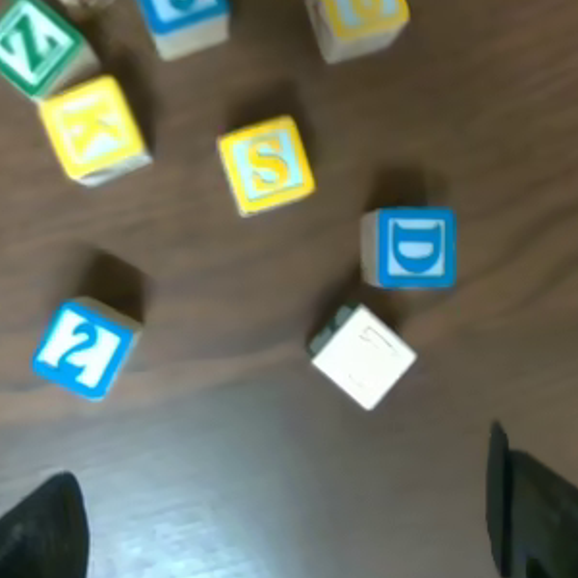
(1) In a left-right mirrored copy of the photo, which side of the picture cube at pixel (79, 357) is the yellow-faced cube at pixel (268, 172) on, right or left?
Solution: Left.
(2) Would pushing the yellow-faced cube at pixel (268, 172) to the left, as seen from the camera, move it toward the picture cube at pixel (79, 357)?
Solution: Yes.
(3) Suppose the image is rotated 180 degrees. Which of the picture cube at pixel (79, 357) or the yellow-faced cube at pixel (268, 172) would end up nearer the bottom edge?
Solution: The yellow-faced cube.
